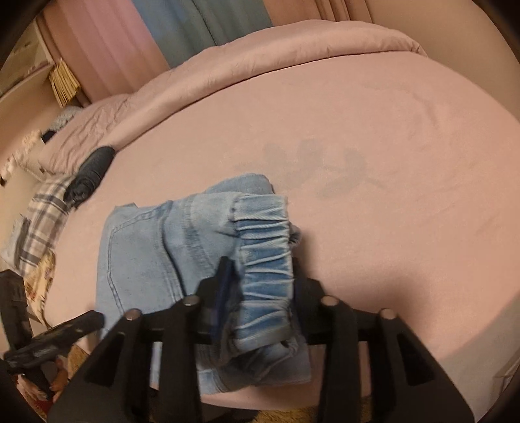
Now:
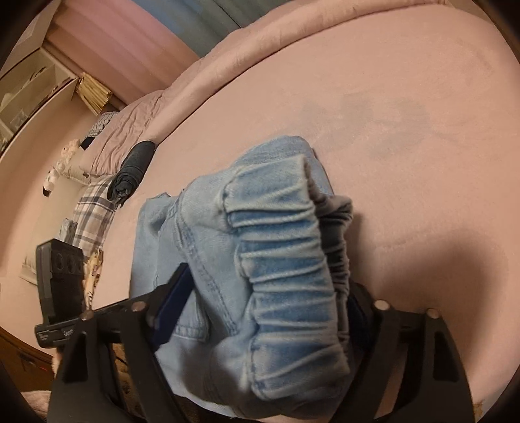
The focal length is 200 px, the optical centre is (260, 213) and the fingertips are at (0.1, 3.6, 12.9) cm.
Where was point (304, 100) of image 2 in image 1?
[267, 139]
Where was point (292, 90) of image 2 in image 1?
[255, 127]
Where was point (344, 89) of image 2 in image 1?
[302, 134]
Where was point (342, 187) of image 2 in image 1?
[293, 218]
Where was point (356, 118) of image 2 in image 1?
[309, 163]
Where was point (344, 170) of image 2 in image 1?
[295, 204]
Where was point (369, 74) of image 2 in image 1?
[327, 122]
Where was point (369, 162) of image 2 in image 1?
[315, 200]
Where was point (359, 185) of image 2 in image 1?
[306, 217]
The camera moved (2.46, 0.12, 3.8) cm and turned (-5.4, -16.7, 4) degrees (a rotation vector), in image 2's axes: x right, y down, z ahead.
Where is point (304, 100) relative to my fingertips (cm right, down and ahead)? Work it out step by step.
Match in image 1: (267, 139)
Lens distortion: too large to triangulate
Estimated depth ≈ 20.8 cm
Right of the camera ≈ 5.2 cm
Down from the camera ≈ -13.6 cm
From the fingertips = (right, down, depth) - fingertips = (5.2, -13.6, 20.8) - (0.1, 3.6, 12.9) = (5.1, -17.2, 7.9) cm
Would closing now pinch that exact spot? no
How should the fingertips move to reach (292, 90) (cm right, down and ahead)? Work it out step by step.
Match in image 1: (255, 127)
Lens distortion: too large to triangulate
Estimated depth ≈ 24.0 cm
Right of the camera ≈ 4.4 cm
Down from the camera ≈ -17.2 cm
From the fingertips = (right, down, depth) - fingertips = (4.4, -17.2, 24.0) - (0.1, 3.6, 12.9) = (4.3, -20.8, 11.1) cm
Would closing now pinch that exact spot? no
